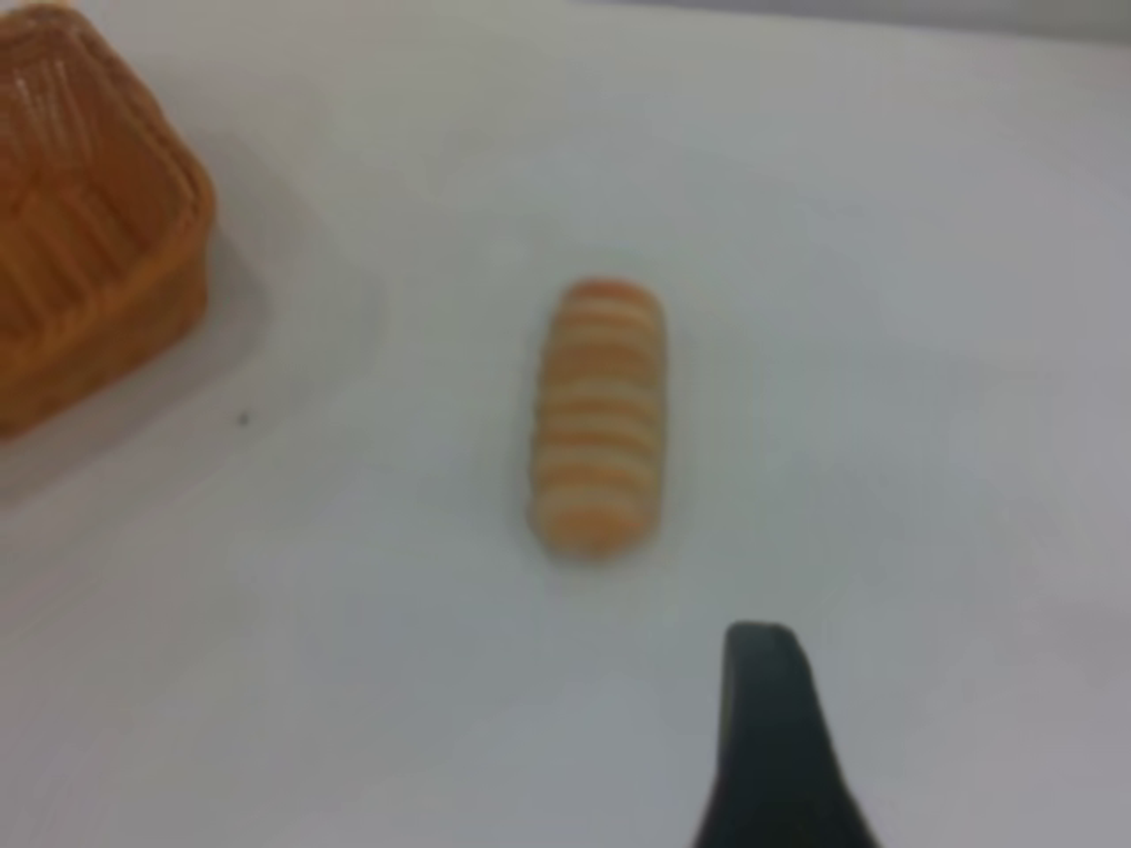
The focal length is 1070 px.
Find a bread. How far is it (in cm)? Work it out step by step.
Pixel: (601, 419)
Edge pixels: (593, 558), (606, 279)
Apparent size = √((606 - 593)² + (558 - 279)²) = 279 px
Actual size ≈ 14.1 cm
Depth = focal length × actual size / apparent size = 1070 × 14.1 / 279 = 54.1 cm
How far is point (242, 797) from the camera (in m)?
0.459
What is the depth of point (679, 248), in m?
0.605
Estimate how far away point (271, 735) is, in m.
0.472
